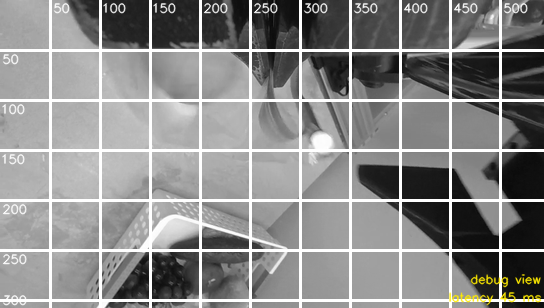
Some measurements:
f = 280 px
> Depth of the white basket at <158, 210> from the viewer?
Approximately 37.8 cm
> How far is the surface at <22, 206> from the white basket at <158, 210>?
Approximately 15.6 cm
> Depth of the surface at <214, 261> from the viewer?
Approximately 49.2 cm
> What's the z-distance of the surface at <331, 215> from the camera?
Approximately 61.5 cm
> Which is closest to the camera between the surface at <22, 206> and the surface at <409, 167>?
The surface at <409, 167>
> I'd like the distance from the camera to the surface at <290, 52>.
Approximately 9.0 cm
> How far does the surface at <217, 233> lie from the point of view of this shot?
Approximately 51.3 cm
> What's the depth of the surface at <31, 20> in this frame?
Approximately 26.8 cm
